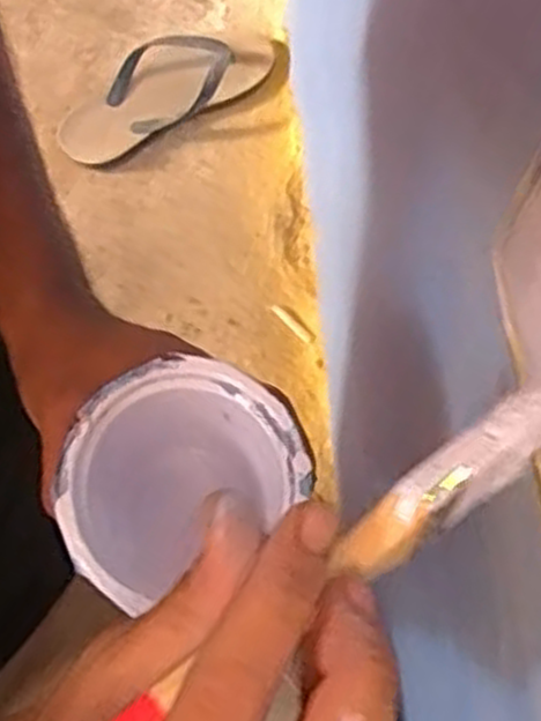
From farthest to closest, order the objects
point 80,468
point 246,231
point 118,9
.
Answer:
point 118,9 → point 246,231 → point 80,468

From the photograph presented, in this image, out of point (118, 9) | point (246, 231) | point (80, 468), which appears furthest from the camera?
point (118, 9)

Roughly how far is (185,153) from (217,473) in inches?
23.52

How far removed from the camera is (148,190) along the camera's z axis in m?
0.941

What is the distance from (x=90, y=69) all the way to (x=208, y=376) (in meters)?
0.753

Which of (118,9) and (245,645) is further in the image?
(118,9)

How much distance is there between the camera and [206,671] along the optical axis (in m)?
0.215

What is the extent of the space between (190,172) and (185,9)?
244 millimetres

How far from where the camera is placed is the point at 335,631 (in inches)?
8.95

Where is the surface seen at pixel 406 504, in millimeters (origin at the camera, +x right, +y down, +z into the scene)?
(36, 38, 244)

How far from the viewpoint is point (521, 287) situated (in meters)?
0.319

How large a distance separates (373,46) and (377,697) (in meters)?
0.418

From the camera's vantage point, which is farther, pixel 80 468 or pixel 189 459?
pixel 189 459

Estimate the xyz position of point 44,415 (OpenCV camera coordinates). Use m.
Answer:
(-0.091, 0.022, 0.367)

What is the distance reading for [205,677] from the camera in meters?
0.214

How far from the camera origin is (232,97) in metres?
0.983

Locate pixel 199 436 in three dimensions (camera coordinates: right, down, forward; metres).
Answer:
(-0.034, 0.035, 0.433)

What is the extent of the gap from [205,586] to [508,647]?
16.9cm

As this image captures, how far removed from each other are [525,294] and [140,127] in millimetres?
712

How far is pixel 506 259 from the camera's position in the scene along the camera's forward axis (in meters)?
0.330

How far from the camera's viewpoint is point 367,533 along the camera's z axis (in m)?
0.245

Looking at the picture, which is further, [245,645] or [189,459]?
[189,459]

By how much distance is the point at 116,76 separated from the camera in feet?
3.261
